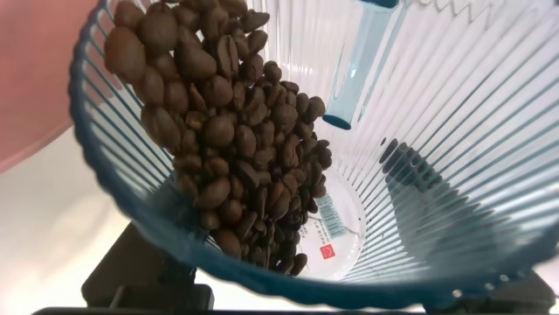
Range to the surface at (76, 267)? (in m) 0.21 m
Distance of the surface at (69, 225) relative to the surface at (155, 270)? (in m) 0.16 m
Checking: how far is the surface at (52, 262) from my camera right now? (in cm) 19 cm
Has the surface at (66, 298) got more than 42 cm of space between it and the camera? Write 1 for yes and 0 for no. 0
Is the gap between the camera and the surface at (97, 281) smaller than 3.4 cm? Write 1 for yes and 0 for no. 0
